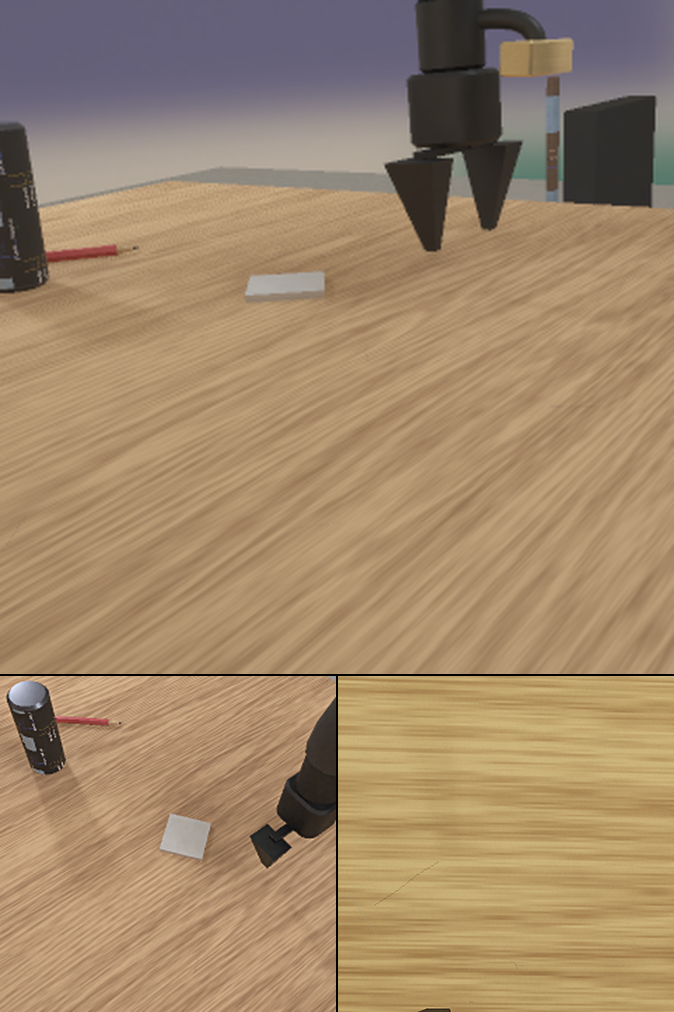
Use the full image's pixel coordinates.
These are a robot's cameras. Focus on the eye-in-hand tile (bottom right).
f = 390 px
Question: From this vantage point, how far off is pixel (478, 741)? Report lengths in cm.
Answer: 14.8 centimeters

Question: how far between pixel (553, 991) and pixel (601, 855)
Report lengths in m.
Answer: 0.054 meters

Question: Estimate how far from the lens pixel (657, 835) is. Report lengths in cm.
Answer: 14.1 centimeters

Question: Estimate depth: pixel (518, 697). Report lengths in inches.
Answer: 5.7 inches

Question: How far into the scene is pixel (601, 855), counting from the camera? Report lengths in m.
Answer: 0.143 meters

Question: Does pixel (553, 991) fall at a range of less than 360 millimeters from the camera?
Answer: Yes

